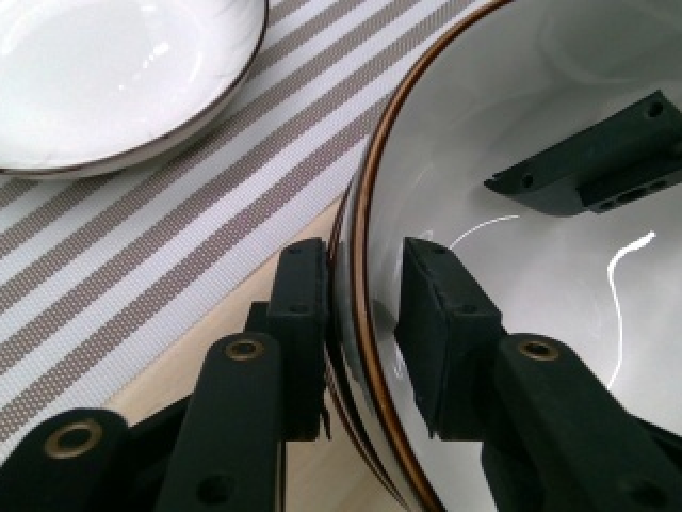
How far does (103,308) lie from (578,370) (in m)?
0.182

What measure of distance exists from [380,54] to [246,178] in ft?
0.347

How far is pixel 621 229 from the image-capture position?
14.5 centimetres

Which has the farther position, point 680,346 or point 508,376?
point 680,346

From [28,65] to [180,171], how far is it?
105mm

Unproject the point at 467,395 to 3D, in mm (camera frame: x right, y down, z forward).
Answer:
(20, 22, 75)

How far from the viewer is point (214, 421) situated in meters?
0.055

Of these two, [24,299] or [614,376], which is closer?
[614,376]

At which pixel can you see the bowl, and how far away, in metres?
(555, 278), 0.154 metres

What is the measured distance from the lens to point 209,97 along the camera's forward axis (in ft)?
0.733

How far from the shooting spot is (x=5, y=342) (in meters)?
0.182

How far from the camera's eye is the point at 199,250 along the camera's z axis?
0.662 ft

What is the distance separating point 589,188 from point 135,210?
0.183m

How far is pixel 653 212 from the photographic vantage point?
0.454 ft

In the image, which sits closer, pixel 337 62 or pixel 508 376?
pixel 508 376

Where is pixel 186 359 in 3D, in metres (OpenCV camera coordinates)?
(-0.062, 0.041, 0.183)

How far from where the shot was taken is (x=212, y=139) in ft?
0.742

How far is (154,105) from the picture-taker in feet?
0.742
